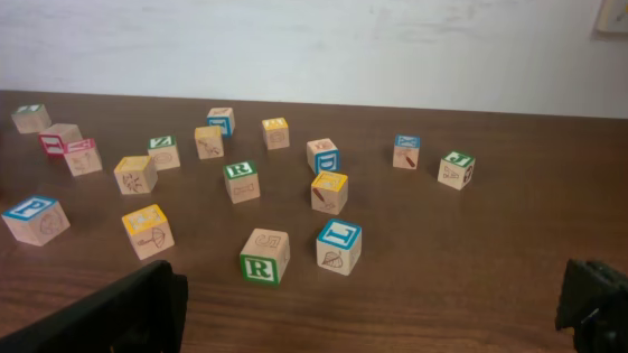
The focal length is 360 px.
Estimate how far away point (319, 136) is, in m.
0.528
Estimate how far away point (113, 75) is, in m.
0.627
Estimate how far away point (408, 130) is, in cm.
55.1
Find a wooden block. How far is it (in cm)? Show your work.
Location: (37, 222)
Edge pixels: (25, 201), (49, 240)
Apparent size = √((49 - 25)² + (240 - 201)²) = 46 px
Actual size ≈ 4.2 cm
Distance from the camera = focal length · actual size / apparent size = 360 · 4.2 / 46 = 32.9 cm
